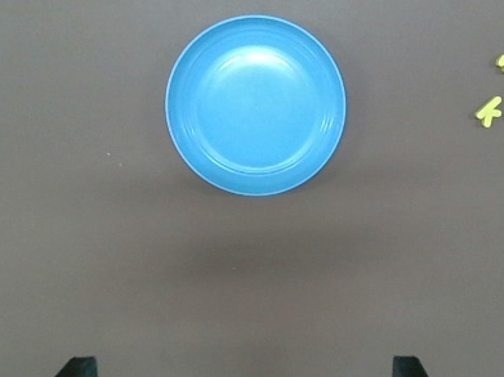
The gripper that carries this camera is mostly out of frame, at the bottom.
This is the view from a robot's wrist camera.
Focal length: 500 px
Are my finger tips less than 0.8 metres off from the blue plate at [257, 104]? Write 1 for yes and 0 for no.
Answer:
1
